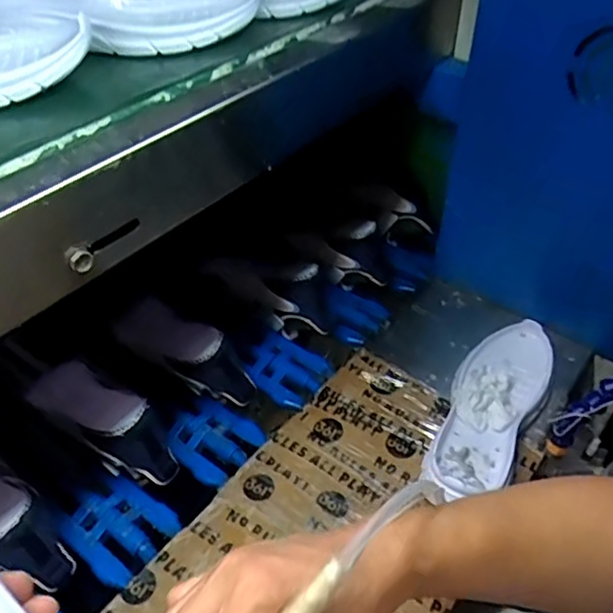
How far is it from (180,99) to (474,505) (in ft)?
1.179

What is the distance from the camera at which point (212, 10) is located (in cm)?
57.4

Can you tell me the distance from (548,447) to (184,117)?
1.727ft

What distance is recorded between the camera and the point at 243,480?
638mm

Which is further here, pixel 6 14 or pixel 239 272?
pixel 239 272

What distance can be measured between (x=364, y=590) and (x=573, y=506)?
0.498 feet

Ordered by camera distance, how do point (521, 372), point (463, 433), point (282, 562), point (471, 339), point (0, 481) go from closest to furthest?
point (282, 562)
point (0, 481)
point (463, 433)
point (521, 372)
point (471, 339)

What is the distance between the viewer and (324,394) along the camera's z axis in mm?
729

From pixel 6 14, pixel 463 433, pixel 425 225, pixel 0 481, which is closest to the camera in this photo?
pixel 6 14

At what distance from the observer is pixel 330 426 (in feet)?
2.270

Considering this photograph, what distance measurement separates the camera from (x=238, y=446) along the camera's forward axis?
0.716 m

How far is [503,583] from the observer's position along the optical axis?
351 millimetres

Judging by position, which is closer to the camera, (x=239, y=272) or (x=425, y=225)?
(x=239, y=272)

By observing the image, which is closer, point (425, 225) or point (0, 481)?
point (0, 481)

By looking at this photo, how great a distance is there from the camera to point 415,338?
2.635 ft

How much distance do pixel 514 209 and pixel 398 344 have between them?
315 millimetres

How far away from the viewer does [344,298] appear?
0.893m

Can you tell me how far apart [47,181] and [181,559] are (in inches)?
15.15

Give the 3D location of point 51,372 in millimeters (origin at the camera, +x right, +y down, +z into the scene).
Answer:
(-320, 82, 743)

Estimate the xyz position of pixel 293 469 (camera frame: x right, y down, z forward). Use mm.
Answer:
(-15, 178, 652)

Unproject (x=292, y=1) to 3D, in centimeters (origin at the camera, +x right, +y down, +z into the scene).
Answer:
(-1.4, -30.9, 60.1)

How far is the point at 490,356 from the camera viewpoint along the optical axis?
73.1 cm

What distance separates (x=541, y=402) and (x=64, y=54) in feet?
1.976
